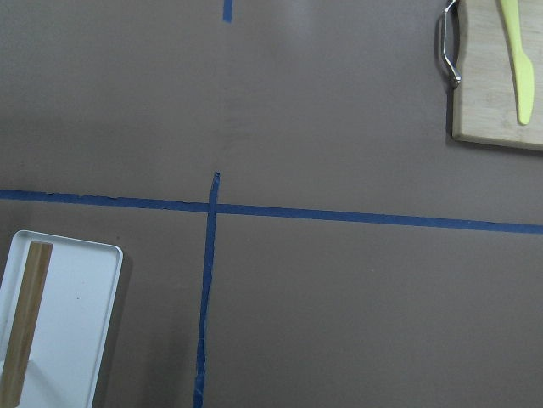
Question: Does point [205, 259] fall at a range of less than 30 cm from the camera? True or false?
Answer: false

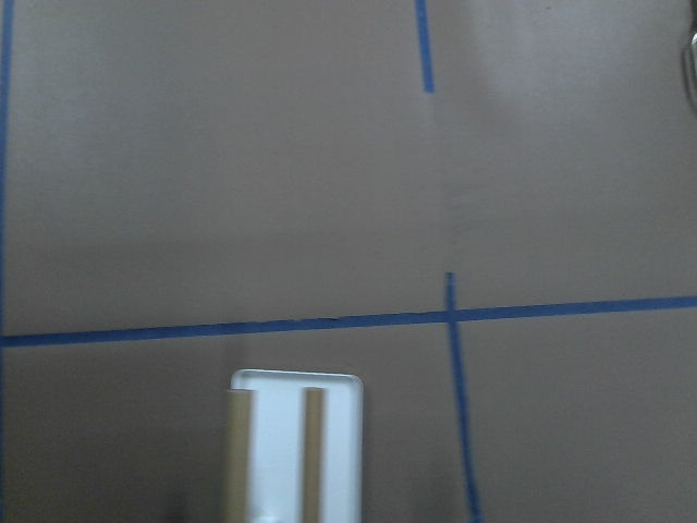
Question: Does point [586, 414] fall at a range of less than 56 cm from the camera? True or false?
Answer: true

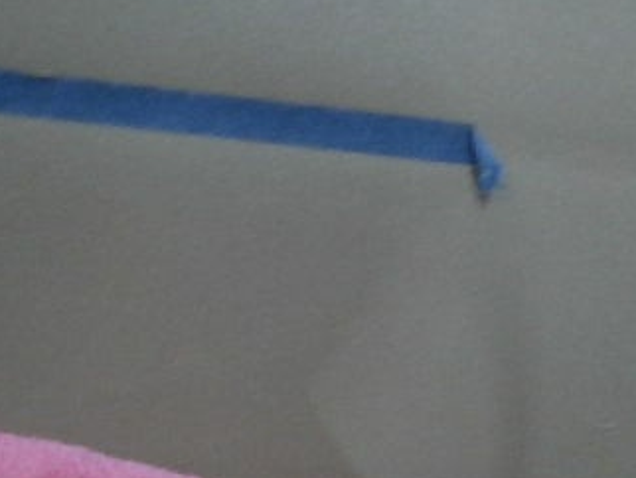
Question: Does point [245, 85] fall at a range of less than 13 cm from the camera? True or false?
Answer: false

